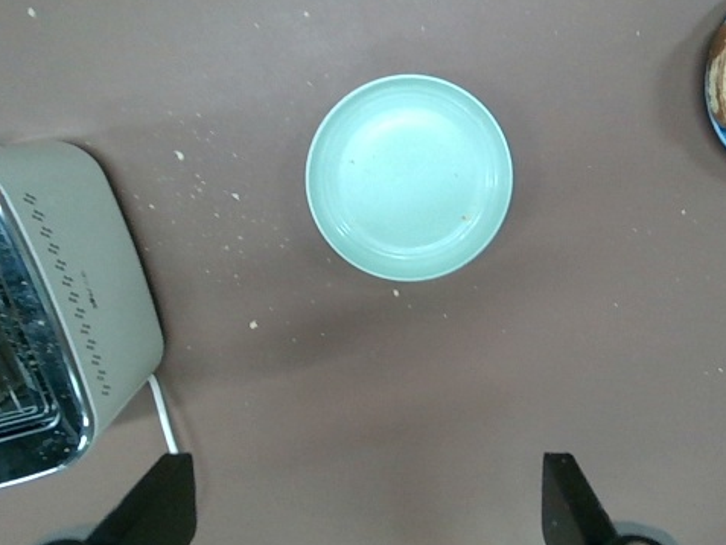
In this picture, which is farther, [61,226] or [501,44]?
[501,44]

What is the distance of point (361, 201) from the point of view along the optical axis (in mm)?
589

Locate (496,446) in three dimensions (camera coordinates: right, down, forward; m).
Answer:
(0.152, 0.197, 0.667)

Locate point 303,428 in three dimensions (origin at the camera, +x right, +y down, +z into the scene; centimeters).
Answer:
(-6.4, 17.0, 66.2)

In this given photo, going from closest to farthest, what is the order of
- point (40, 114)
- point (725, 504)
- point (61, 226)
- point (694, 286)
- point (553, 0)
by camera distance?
point (61, 226) → point (553, 0) → point (40, 114) → point (694, 286) → point (725, 504)

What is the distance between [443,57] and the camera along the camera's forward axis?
0.55 metres

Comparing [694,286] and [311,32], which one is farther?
[694,286]

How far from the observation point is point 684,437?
0.66m

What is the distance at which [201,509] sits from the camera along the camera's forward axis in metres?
0.69

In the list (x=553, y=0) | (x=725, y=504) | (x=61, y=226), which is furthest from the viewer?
(x=725, y=504)

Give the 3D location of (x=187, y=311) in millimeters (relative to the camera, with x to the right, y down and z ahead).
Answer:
(-180, 39, 627)

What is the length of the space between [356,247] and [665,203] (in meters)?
0.33

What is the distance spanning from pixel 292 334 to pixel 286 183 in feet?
0.52

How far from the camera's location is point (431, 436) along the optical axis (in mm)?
664

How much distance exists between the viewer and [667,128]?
569 millimetres

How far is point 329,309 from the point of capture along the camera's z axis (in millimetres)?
625

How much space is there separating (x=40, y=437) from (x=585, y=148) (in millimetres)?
539

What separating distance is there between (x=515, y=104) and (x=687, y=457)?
45.8cm

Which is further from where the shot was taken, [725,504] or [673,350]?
[725,504]

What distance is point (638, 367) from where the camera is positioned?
2.099 feet

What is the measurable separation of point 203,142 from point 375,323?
0.825 ft

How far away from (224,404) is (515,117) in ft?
1.41

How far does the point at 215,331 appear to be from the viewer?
63.2cm
